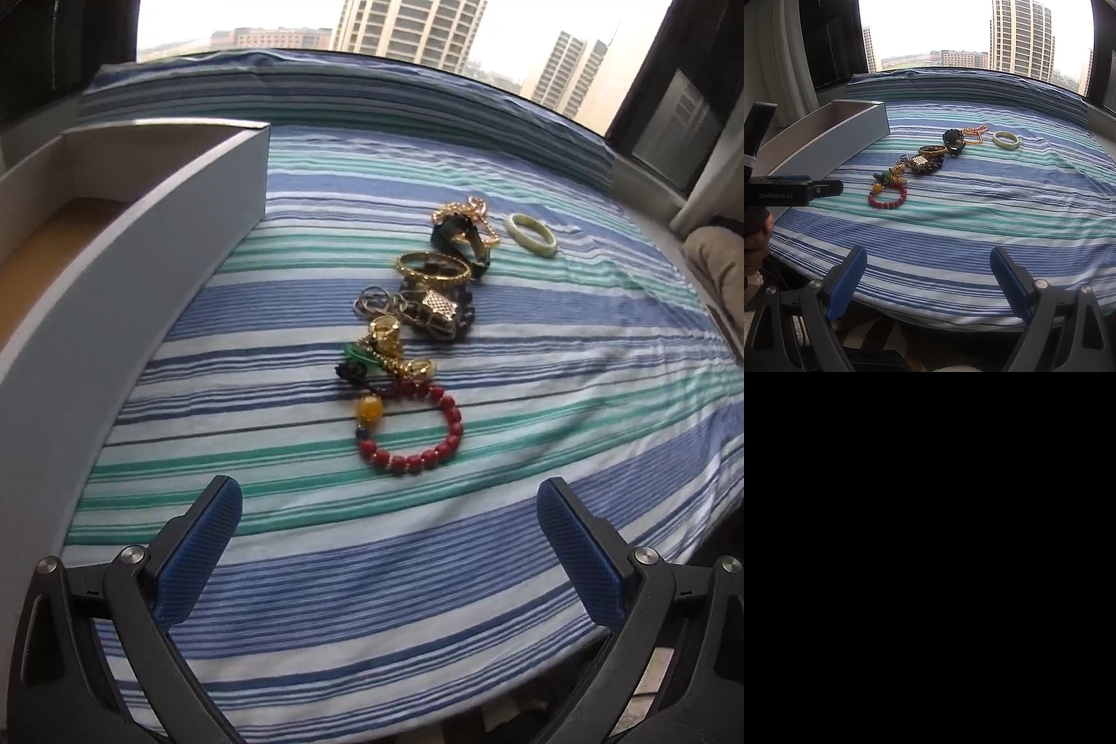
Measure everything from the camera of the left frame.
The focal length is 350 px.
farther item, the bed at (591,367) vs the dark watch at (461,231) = dark watch
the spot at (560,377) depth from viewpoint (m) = 0.277
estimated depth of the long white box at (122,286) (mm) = 158
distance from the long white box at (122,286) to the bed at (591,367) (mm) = 378
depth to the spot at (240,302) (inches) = 10.0
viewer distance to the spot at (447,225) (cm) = 32.9
